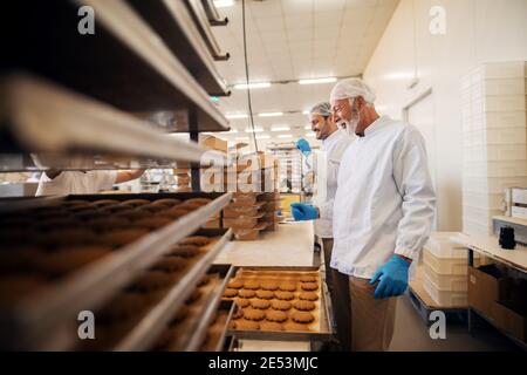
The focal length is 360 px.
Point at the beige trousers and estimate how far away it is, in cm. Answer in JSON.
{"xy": [370, 318], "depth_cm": 143.3}
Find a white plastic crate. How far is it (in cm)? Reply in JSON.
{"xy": [445, 264], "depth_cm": 214.6}
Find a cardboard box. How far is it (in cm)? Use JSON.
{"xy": [486, 288], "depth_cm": 188.0}
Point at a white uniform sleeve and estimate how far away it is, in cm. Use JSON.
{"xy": [413, 193], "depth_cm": 135.6}
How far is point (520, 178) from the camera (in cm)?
185.4
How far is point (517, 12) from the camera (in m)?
1.831
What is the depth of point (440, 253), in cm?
214.6
